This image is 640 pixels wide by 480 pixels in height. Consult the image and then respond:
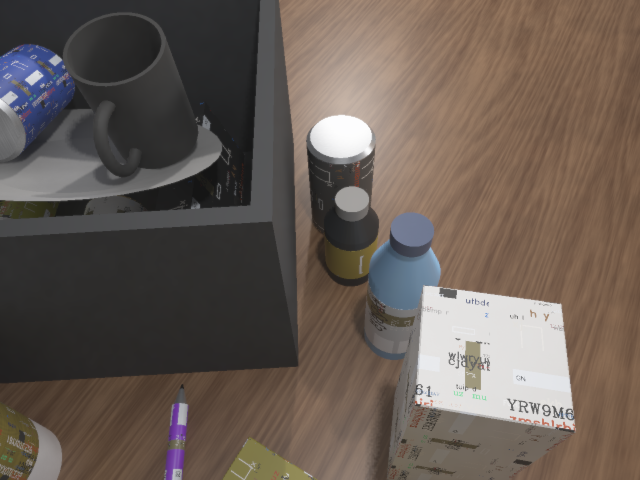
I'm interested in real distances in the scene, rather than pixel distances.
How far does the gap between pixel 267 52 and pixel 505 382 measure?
0.29 metres

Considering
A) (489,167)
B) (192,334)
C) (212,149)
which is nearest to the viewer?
(192,334)

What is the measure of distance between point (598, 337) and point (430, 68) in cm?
43.8

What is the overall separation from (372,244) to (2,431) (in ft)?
1.06

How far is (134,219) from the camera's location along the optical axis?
0.949 feet

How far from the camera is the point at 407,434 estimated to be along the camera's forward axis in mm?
292

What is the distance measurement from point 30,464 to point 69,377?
93 millimetres

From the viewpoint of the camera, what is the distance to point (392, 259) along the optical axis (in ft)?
1.18

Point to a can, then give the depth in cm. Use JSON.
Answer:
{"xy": [338, 161], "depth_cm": 45.1}

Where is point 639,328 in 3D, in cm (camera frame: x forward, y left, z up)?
(47.4, -30.5, -8.5)

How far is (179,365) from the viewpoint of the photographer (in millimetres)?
448

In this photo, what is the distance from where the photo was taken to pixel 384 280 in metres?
0.37

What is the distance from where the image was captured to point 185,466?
1.362 ft

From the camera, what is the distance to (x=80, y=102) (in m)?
0.56

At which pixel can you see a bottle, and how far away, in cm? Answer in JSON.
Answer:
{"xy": [350, 237], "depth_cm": 44.8}

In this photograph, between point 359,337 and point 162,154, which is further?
point 359,337

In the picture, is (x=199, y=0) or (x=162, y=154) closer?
(x=162, y=154)

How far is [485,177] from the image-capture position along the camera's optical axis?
0.59 metres

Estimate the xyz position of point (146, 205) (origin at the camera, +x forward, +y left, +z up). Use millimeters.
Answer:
(582, 204, 41)
